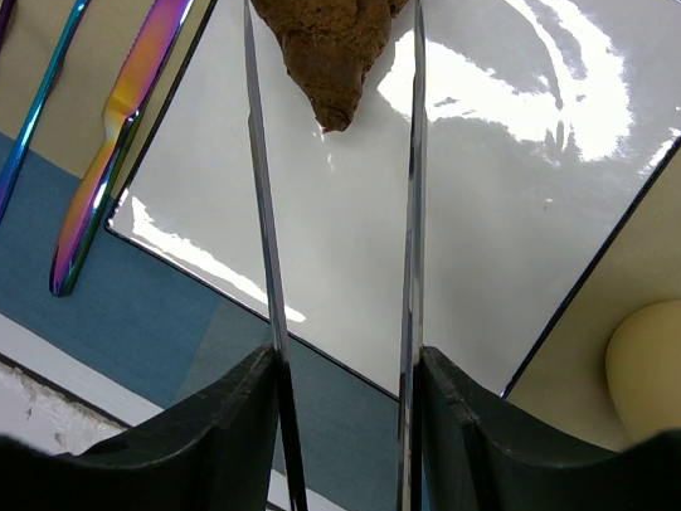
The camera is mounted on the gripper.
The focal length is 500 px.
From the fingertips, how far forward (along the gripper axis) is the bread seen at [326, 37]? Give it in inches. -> Along the tool axis, the bread seen at [326, 37] sits beyond the tool tip by 4.4 in.
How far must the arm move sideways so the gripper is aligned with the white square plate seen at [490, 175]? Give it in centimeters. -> In the left-right direction, the white square plate seen at [490, 175] is displaced from the claw by 6.6 cm to the right.
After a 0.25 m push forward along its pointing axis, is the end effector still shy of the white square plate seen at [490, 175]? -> no
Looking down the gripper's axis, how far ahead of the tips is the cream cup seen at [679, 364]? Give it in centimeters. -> The along-axis distance from the fingertips to the cream cup seen at [679, 364] works out to 1.4 cm.
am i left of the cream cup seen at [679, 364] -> yes
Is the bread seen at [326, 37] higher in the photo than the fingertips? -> Yes.
